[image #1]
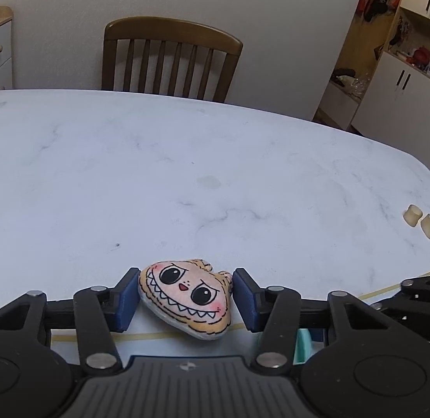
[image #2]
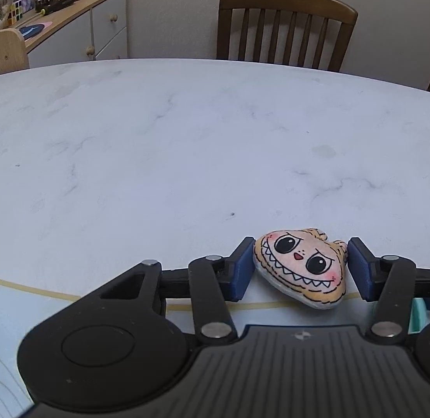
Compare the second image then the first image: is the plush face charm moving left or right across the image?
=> left
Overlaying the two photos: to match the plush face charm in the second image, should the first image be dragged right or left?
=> right
